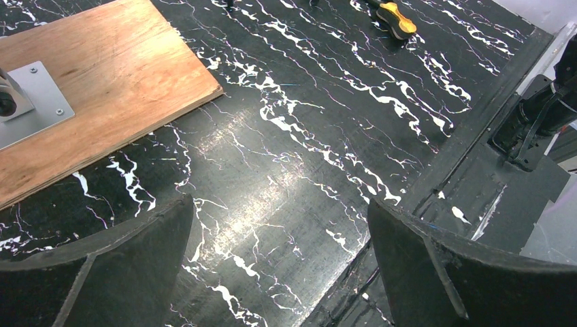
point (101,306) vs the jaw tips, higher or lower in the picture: lower
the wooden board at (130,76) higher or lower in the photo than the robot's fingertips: higher
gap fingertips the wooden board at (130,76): 0.336 meters
